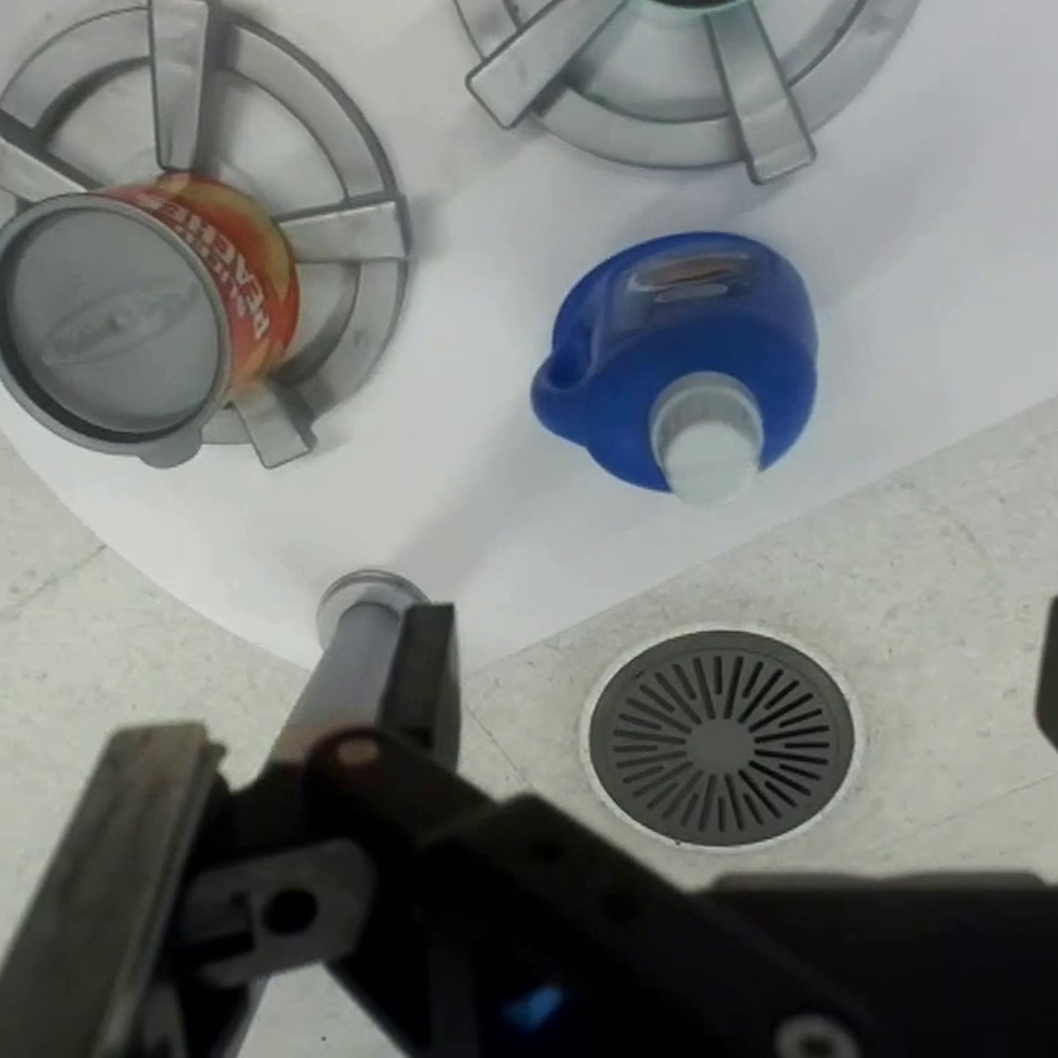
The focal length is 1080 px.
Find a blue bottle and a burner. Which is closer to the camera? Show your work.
Blue bottle: at (676, 376), depth ≈ 24.6 cm
Burner: at (663, 83), depth ≈ 30.6 cm
Comparison: 24.6 < 30.6
Closer: blue bottle
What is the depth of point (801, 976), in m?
0.07
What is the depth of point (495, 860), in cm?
9.0
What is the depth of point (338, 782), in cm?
10.9
